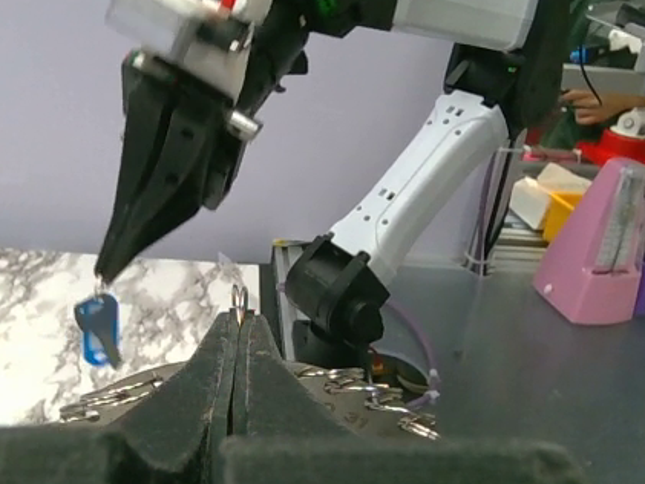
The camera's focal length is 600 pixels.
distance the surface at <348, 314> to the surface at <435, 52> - 41.7 cm.
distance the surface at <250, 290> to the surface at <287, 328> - 9.2 cm.
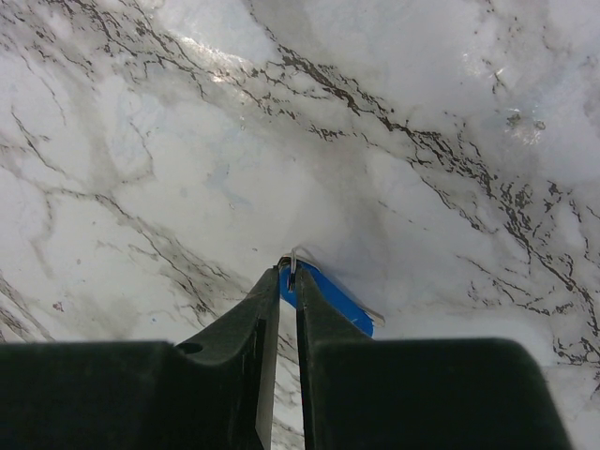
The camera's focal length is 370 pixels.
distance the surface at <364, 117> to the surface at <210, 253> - 9.0 cm.
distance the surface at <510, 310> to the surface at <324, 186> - 8.7 cm.
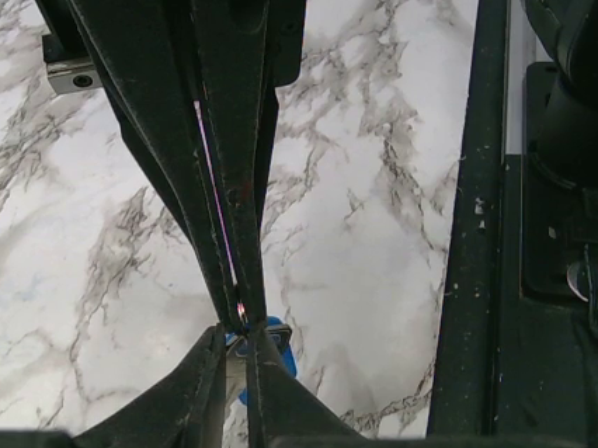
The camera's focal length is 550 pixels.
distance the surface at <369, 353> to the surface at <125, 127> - 17.7 cm.
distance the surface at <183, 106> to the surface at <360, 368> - 19.4 cm.
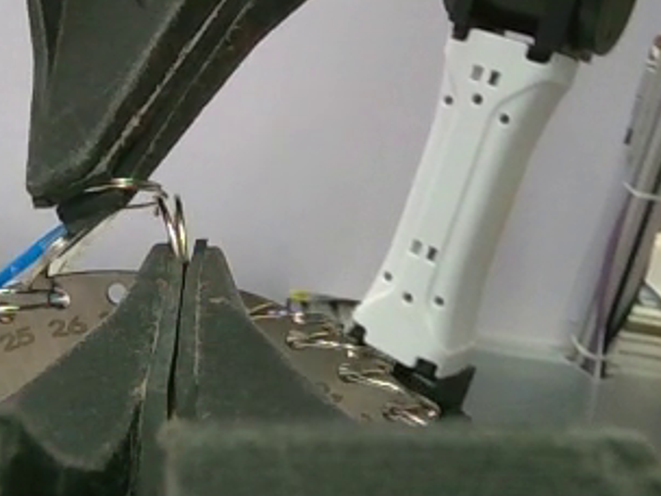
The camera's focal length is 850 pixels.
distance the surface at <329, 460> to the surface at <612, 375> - 88.5 cm.
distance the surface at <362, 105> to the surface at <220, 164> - 14.3 cm.
